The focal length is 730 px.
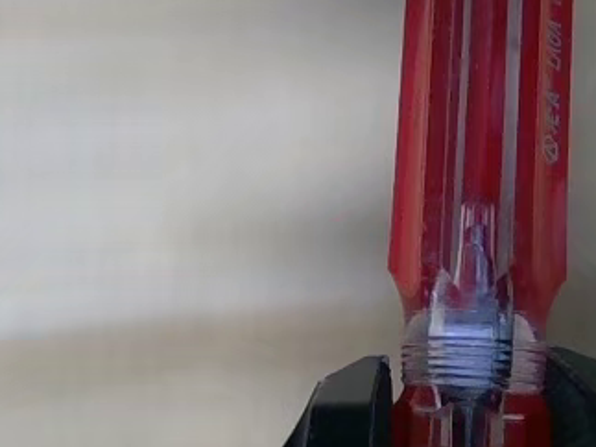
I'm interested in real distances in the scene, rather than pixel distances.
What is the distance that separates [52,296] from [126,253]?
1.7 cm

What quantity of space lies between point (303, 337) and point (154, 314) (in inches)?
1.23

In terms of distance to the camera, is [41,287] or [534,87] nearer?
[534,87]

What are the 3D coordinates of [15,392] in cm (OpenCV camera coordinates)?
(-5.6, 3.4, 15.1)

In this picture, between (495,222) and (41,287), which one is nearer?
(495,222)

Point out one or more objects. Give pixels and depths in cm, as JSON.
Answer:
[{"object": "screwdriver", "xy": [480, 143], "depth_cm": 9.6}]

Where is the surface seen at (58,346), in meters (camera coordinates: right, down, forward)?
(-0.048, 0.025, 0.154)

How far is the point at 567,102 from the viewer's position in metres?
0.099

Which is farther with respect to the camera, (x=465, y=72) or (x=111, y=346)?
(x=111, y=346)

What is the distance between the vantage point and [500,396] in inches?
3.45

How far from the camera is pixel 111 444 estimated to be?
0.144 meters

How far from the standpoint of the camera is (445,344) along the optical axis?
0.091 m

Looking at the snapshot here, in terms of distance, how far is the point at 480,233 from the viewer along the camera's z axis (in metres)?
0.094

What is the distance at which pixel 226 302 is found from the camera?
0.502 feet

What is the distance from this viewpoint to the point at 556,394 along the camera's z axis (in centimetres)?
8.7

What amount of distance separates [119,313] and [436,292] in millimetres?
82

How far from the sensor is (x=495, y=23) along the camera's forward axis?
0.328 feet
